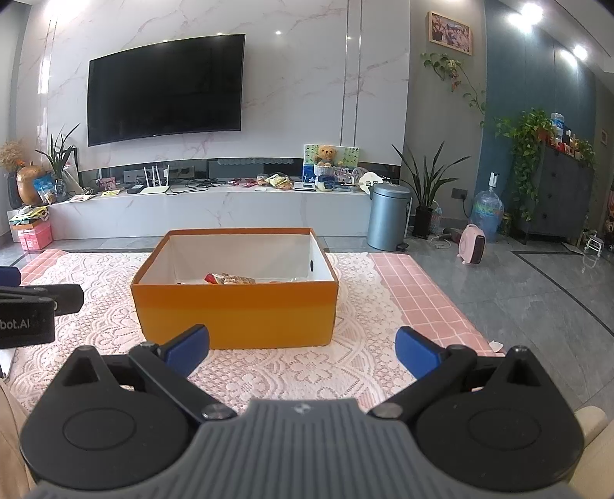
Operator: The grey bin at (387,215) and the orange cardboard box at (234,312): which one is nearer to the camera?
Robot: Should be the orange cardboard box.
Operator: Which is the more faraway one, the pink heater at (472,250) or point (258,140)?
Robot: It would be point (258,140).
Operator: Point (129,333) — depth?
Robot: Looks like 1.4 feet.
Operator: The TV bench at (215,215): more than 10 feet from the lens or not?
Robot: No.
Operator: Please tell me the depth of the pink checked cover at (416,293) as seen from the camera.
Robot: It's roughly 1.9 feet from the lens.
Operator: Find the distance between point (197,311) and the camera.
Robot: About 1.2 feet.
Operator: Distance from camera: which is greater, point (117,63) or point (230,281)?
Robot: Point (117,63) is deeper.
Operator: Less than 10 feet from the camera: is that where point (67,181) is?
Robot: Yes.
